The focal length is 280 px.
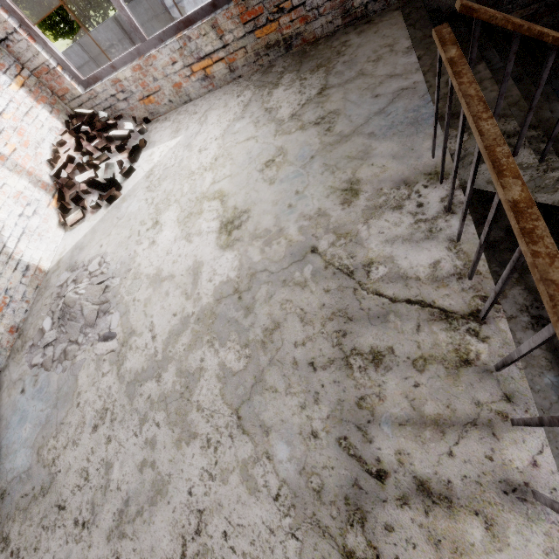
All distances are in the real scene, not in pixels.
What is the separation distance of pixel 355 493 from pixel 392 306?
3.36 ft

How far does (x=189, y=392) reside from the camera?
2051mm

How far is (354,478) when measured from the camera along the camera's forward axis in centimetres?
144

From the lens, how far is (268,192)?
8.64ft

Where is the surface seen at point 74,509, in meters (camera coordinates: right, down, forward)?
(-1.48, 1.66, 2.02)

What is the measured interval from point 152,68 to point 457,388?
193 inches

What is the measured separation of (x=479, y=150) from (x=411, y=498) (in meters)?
1.59

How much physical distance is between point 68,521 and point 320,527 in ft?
6.15

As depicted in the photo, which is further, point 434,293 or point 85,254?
point 85,254

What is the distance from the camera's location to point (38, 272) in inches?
143

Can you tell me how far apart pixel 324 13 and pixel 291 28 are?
402mm

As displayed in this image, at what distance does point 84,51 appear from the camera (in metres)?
16.4

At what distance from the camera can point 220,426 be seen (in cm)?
185

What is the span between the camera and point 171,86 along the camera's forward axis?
3977 mm

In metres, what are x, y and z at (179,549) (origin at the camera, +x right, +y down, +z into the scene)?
(-0.58, 1.57, 1.63)

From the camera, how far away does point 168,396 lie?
2.11 meters

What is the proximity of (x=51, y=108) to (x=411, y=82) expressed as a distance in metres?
4.83

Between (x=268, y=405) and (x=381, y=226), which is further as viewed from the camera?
(x=381, y=226)

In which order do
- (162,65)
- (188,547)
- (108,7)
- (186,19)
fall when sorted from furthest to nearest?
(108,7)
(162,65)
(186,19)
(188,547)

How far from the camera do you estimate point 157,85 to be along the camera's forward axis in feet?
13.0

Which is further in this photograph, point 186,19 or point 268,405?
point 186,19

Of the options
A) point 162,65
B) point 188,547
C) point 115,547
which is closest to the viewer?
point 188,547

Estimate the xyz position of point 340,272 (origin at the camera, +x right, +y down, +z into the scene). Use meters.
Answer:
(0.43, -0.05, 1.98)
